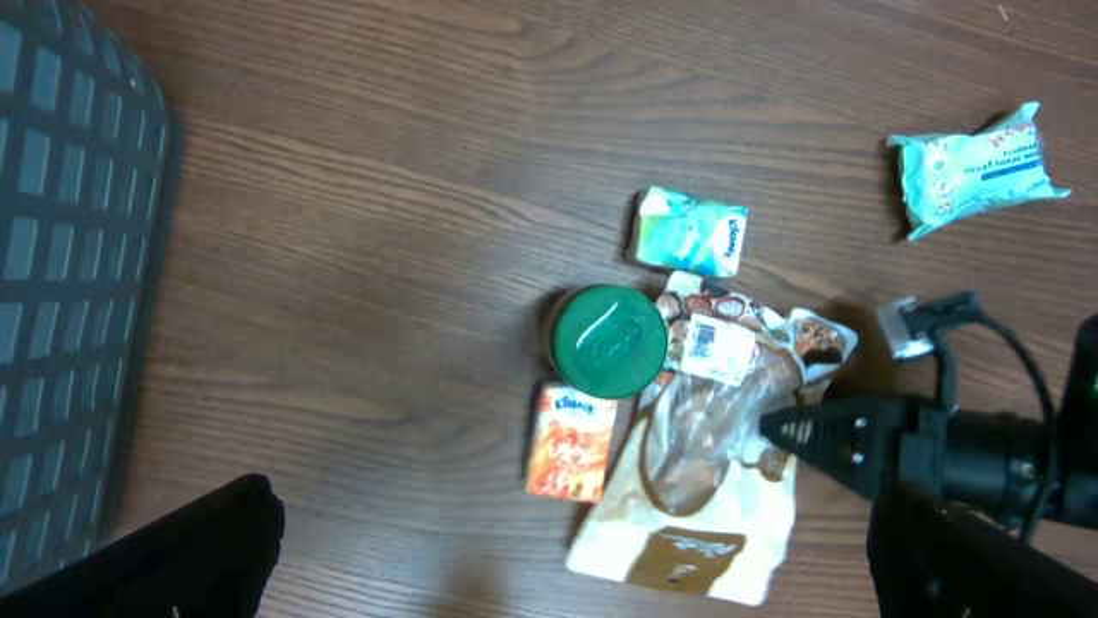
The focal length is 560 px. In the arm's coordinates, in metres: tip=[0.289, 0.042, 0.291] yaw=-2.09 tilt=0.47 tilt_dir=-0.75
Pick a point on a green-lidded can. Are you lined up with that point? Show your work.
Green-lidded can: pixel (604, 325)
Going straight down, the gripper lands at: (500, 356)
Offset right in the image ≈ 0.055 m
Offset up in the image ≈ 0.025 m
Image right, in the arm's axes = (cos(yaw), sin(yaw)) = (cos(-2.09), sin(-2.09)) = (-0.496, -0.868)
Image up, in the arm's axes = (-sin(yaw), cos(yaw)) = (0.868, -0.496)
Move = offset right * image right + offset up * image up = 0.055 * (-0.496, -0.868) + 0.025 * (0.868, -0.496) = (-0.006, -0.060) m
Goal = tip + move = (0.289, 0.042) + (-0.006, -0.060) = (0.283, -0.018) m
Distance to move = sqrt((-0.006)^2 + (-0.060)^2) = 0.060 m
Lined up (within 0.02 m)? 0.060 >= 0.02, so no
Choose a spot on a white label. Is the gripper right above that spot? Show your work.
White label: pixel (717, 354)
Going straight down, the gripper lands at: (500, 356)
Offset right in the image ≈ 0.148 m
Offset up in the image ≈ 0.003 m
Image right, in the arm's axes = (cos(yaw), sin(yaw)) = (cos(-2.09), sin(-2.09)) = (-0.496, -0.868)
Image up, in the arm's axes = (-sin(yaw), cos(yaw)) = (0.868, -0.496)
Move = offset right * image right + offset up * image up = 0.148 * (-0.496, -0.868) + 0.003 * (0.868, -0.496) = (-0.071, -0.130) m
Goal = tip + move = (0.289, 0.042) + (-0.071, -0.130) = (0.218, -0.088) m
Distance to move = sqrt((-0.071)^2 + (-0.130)^2) = 0.148 m
Lined up (within 0.02 m)? 0.148 >= 0.02, so no
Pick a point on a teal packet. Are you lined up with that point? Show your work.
Teal packet: pixel (970, 174)
Going straight down, the gripper lands at: (500, 356)
Offset right in the image ≈ 0.328 m
Offset up in the image ≈ 0.131 m
Image right, in the arm's axes = (cos(yaw), sin(yaw)) = (cos(-2.09), sin(-2.09)) = (-0.496, -0.868)
Image up, in the arm's axes = (-sin(yaw), cos(yaw)) = (0.868, -0.496)
Move = offset right * image right + offset up * image up = 0.328 * (-0.496, -0.868) + 0.131 * (0.868, -0.496) = (-0.049, -0.350) m
Goal = tip + move = (0.289, 0.042) + (-0.049, -0.350) = (0.240, -0.308) m
Distance to move = sqrt((-0.049)^2 + (-0.350)^2) = 0.353 m
Lined up (within 0.02 m)? 0.353 >= 0.02, so no
